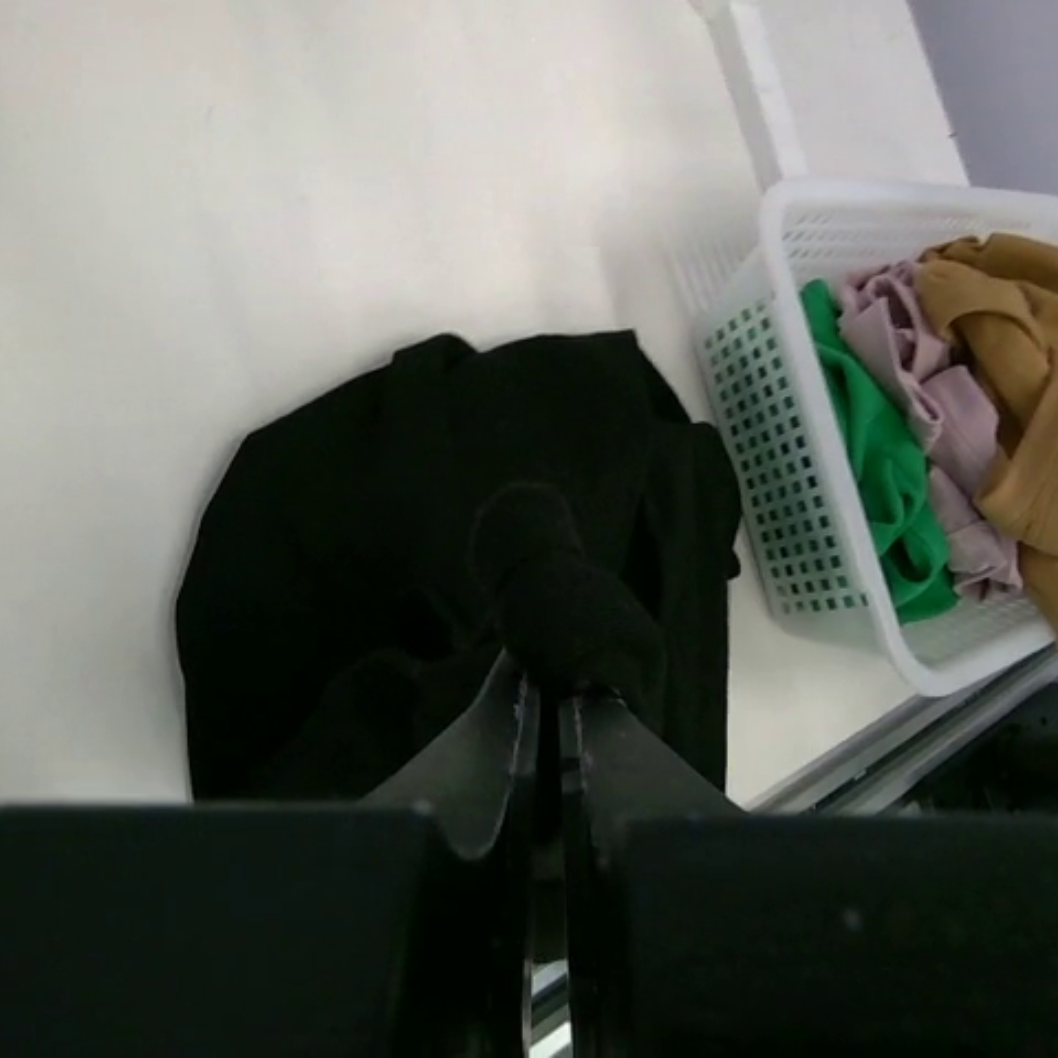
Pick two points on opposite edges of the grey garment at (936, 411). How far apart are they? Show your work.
True span ~ 19.1 cm
Edges: (873, 271), (1016, 586)
Apparent span = sqrt((1016 - 873)**2 + (586 - 271)**2) = 346 px
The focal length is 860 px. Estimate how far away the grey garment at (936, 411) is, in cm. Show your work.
Distance = focal length * true span / apparent span = 860 * 19.1 / 346 = 47.5 cm
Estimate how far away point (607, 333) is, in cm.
46.3
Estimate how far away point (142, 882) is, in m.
0.03
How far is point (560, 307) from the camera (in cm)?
46.1
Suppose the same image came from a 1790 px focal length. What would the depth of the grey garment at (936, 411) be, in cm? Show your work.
Distance = focal length * true span / apparent span = 1790 * 19.1 / 346 = 98.8 cm
